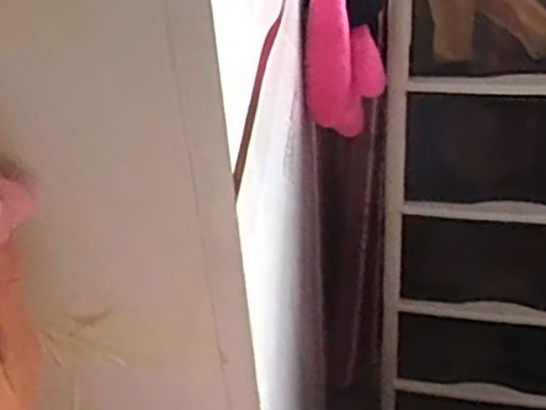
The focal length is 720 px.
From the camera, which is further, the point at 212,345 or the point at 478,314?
the point at 478,314

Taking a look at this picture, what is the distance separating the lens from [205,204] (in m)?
0.269

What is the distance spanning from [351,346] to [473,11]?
2.307ft

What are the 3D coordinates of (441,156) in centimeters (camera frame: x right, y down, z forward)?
(17.7, -5.5, 77.7)

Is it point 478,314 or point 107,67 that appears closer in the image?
point 107,67

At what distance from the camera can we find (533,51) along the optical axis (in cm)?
68.7

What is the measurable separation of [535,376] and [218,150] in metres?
0.845

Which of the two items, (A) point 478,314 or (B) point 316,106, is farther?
(A) point 478,314

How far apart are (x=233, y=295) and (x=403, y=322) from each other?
2.181 feet

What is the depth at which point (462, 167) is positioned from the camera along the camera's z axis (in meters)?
0.783

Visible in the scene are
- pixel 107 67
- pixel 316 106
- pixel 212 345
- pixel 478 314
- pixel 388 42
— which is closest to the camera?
pixel 107 67

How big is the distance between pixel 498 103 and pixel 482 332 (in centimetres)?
34.5

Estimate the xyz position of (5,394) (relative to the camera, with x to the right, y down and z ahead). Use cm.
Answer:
(-9.5, 6.5, 25.5)

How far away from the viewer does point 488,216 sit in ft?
2.607

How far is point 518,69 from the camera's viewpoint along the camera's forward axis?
692 millimetres

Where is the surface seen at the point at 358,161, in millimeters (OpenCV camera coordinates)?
(115, -66, 1020)

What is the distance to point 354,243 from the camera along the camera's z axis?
44.19 inches

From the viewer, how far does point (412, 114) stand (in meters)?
0.735

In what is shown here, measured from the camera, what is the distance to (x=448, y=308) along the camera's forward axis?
910 millimetres

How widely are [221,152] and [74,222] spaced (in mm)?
73

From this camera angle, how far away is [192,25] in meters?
0.218

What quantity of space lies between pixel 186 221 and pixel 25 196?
0.201ft

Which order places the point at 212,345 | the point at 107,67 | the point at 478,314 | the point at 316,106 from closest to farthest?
the point at 107,67 → the point at 212,345 → the point at 316,106 → the point at 478,314
